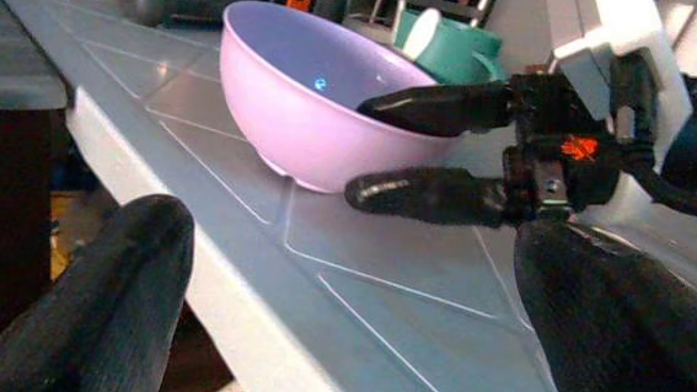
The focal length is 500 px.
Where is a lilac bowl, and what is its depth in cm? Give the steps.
Location: (318, 143)
Edges: (221, 57), (432, 160)
Apparent size = sqrt((432 - 221)^2 + (160 - 57)^2) = 235 px
Physical size: about 11.3 cm
Depth = focal length * physical size / apparent size = 500 * 11.3 / 235 = 24.0 cm
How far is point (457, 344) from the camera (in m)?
0.185
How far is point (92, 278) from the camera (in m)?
0.067
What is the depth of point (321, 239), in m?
0.227
